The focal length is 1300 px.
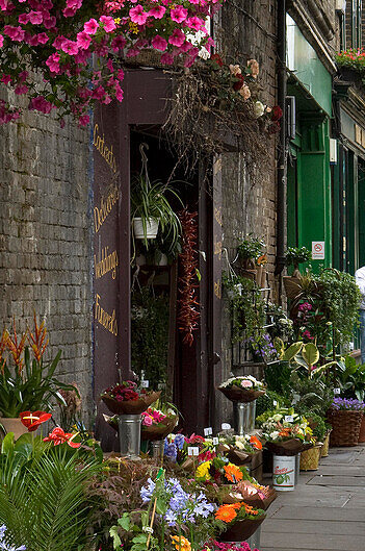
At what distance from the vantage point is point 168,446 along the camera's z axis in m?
7.60

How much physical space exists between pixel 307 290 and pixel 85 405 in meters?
7.53

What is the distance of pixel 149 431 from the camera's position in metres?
8.96

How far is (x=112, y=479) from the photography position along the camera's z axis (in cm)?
576

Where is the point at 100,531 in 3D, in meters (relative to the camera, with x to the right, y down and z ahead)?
(-0.35, 1.10, 5.61)

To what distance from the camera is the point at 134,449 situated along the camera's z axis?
876 centimetres

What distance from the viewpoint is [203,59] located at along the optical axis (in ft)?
30.8

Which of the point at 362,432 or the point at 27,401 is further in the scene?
the point at 362,432

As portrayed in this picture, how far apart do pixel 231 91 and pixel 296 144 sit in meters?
11.2

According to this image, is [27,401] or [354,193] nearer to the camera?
[27,401]

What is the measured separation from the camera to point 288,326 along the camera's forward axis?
1466 centimetres

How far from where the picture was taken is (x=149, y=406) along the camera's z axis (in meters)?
8.87

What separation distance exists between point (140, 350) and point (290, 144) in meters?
8.82

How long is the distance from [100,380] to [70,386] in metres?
1.48

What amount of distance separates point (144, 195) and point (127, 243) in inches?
26.0

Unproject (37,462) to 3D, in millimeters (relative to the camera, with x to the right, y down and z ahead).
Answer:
(-622, 805, 5604)

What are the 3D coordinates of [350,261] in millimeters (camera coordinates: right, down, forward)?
(3410, -274, 26500)

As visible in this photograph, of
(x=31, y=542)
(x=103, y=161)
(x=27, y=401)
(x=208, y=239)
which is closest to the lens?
(x=31, y=542)

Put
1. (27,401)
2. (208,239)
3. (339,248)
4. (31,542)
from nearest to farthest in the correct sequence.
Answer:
(31,542) < (27,401) < (208,239) < (339,248)

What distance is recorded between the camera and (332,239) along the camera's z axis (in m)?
23.1

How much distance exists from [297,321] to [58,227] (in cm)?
813

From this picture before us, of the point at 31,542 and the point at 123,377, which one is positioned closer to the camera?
the point at 31,542

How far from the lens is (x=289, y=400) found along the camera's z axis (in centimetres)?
1362
